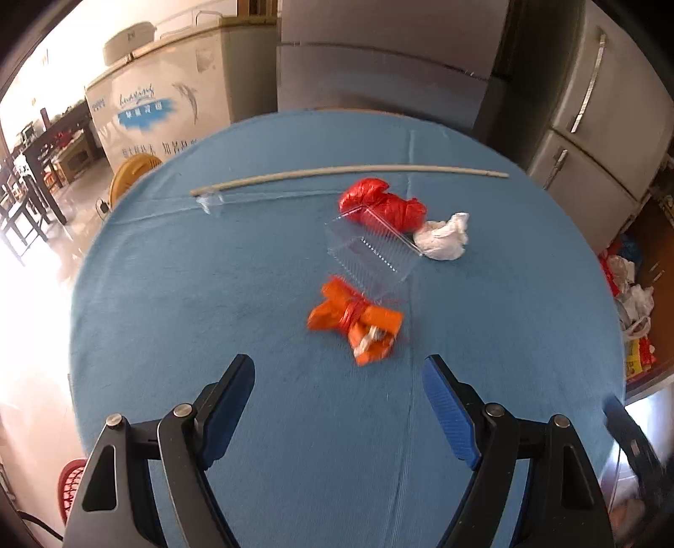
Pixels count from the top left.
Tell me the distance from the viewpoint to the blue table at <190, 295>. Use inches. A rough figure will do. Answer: 9 in
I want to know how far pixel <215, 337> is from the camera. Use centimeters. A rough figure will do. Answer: 20 cm
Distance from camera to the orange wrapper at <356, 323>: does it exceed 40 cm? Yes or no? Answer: No
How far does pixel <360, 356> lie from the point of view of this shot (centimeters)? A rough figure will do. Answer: 19 cm
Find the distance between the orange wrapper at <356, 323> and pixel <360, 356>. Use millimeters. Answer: 26 mm
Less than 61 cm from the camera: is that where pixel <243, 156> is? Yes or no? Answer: Yes
